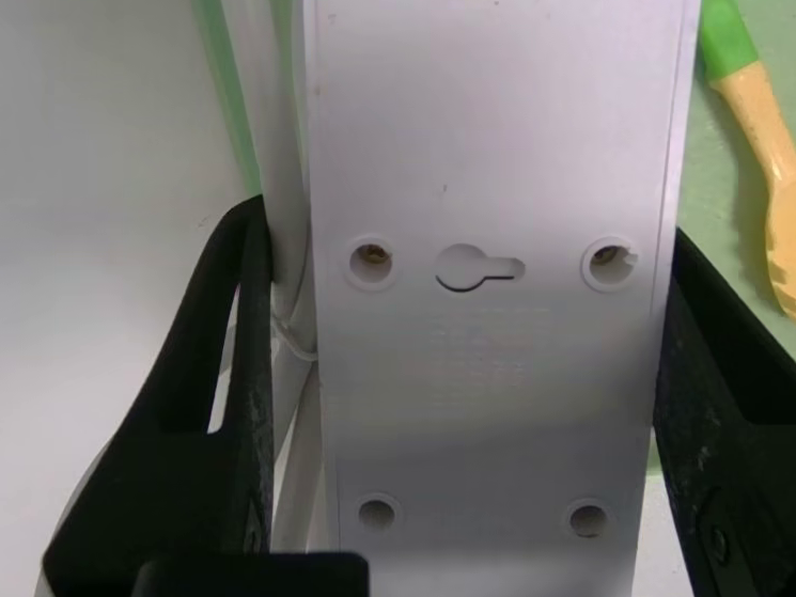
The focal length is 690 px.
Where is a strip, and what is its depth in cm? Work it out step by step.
Position in the image: (487, 123)
Endpoints: (310, 231), (674, 231)
Size in the image = 674 - 310 = 364 px
Actual size ≈ 5.3 cm
Depth = focal length * actual size / size in the image = 690 * 5.3 / 364 = 10.0 cm
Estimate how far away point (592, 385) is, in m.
0.11
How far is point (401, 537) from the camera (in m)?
0.12
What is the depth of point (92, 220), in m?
0.25
